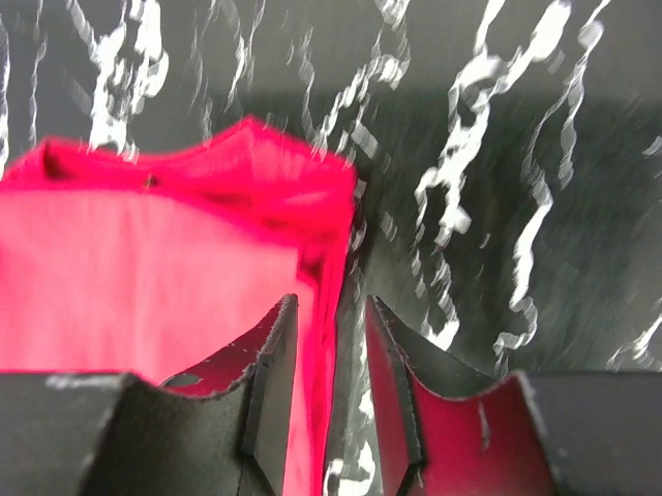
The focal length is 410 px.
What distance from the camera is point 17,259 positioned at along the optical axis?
25.3 cm

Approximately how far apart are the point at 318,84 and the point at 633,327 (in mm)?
197

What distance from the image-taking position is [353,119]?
21.4 cm

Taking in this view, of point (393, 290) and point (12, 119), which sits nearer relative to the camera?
point (393, 290)

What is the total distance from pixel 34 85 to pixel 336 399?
0.945ft

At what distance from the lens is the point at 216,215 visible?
216 mm

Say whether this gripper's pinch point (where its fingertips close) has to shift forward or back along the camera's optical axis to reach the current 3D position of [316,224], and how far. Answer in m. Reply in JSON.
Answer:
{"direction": "forward", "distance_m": 0.070}

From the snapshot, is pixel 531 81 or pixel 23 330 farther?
pixel 23 330

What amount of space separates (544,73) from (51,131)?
30.3cm

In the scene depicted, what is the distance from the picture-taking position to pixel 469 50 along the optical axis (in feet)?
0.636

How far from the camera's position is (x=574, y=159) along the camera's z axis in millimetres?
187

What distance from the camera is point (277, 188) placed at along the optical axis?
222 millimetres

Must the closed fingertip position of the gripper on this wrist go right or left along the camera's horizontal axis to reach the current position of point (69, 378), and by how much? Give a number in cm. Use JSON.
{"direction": "left", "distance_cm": 2.1}

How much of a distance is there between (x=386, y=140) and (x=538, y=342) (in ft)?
0.420

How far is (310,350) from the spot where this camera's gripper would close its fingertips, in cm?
6.9

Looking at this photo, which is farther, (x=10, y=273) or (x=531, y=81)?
(x=10, y=273)

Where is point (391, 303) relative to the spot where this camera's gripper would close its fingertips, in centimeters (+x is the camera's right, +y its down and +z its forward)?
(3.2, 0.8, 7.1)

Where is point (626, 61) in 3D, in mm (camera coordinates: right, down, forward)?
(128, -84, 176)

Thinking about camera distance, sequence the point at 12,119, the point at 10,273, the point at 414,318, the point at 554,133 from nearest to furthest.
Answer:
the point at 554,133
the point at 414,318
the point at 10,273
the point at 12,119

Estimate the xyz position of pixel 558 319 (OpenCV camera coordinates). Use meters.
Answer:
(0.109, 0.033, 0.197)

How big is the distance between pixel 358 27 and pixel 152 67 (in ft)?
0.422

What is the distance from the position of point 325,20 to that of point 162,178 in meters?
0.129

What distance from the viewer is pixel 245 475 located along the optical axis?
6.5 centimetres

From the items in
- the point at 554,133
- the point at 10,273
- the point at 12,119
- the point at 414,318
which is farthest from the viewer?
the point at 12,119

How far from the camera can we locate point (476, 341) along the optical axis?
0.687 feet

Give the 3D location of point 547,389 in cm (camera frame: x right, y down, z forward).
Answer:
(1.8, 1.1, 3.4)

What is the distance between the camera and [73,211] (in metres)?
0.235
